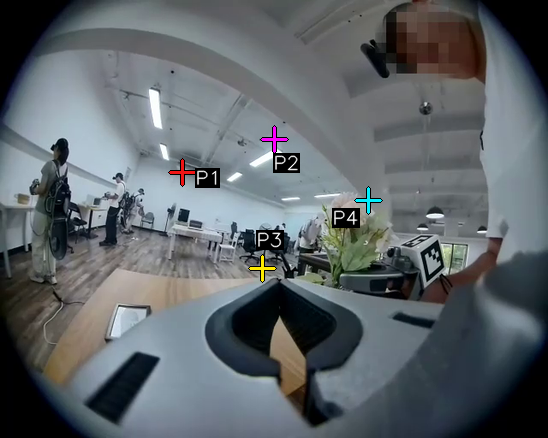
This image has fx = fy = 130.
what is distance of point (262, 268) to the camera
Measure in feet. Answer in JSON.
{"answer_ft": 11.0}
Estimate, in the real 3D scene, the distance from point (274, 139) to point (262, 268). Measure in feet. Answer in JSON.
{"answer_ft": 11.7}
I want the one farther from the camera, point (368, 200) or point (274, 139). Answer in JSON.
{"answer": "point (274, 139)"}
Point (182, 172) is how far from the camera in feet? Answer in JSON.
{"answer_ft": 15.3}
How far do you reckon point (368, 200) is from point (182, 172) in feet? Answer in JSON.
{"answer_ft": 21.8}
